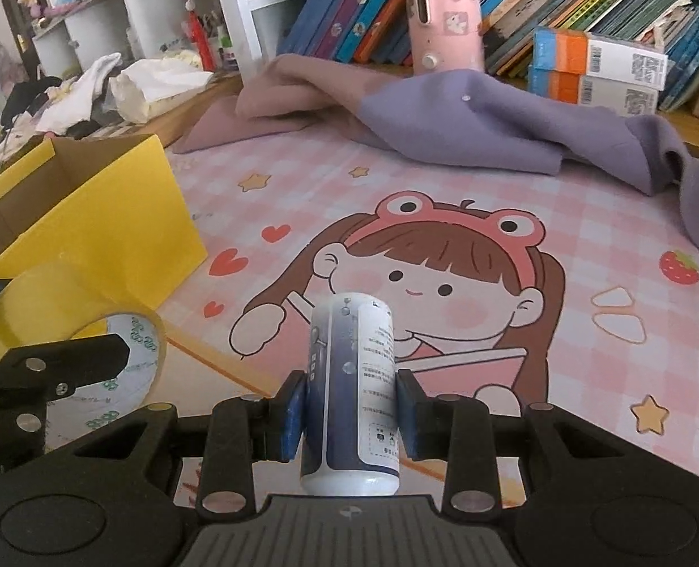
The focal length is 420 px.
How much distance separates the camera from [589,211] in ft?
1.020

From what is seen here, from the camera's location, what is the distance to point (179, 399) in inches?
9.65

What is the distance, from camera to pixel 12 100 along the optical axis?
0.784 meters

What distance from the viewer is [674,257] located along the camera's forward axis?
0.258m

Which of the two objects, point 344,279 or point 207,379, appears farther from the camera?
point 344,279

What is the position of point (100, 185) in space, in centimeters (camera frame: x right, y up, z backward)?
(-16.3, 6.4, -23.6)

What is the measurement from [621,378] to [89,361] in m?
0.263

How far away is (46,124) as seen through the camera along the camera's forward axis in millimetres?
680

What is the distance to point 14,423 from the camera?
0.081 metres

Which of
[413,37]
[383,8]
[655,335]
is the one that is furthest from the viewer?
[383,8]

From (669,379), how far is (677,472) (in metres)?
0.198

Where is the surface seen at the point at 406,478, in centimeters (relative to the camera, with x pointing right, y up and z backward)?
(2.8, -9.5, -19.0)

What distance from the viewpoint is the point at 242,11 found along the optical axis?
0.495 m

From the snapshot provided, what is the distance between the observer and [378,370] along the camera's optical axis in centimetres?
12.4

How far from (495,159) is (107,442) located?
0.370 metres

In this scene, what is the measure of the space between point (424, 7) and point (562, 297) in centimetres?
32.1

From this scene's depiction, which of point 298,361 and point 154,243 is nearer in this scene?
point 298,361
